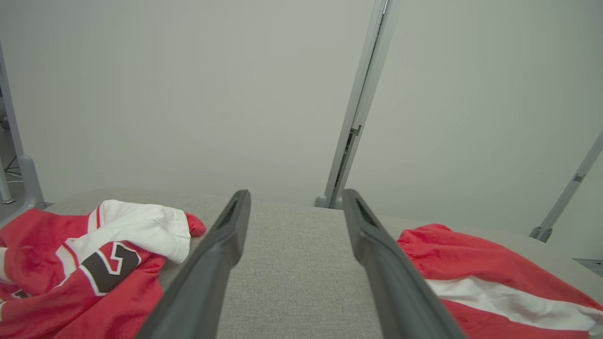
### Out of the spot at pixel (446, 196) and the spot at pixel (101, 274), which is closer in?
The spot at pixel (101, 274).

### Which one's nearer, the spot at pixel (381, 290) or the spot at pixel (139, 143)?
The spot at pixel (381, 290).

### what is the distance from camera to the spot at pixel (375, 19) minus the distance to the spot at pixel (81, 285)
Around 46.1 centimetres.

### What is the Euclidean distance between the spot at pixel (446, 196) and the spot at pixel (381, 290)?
Around 92.8 centimetres.

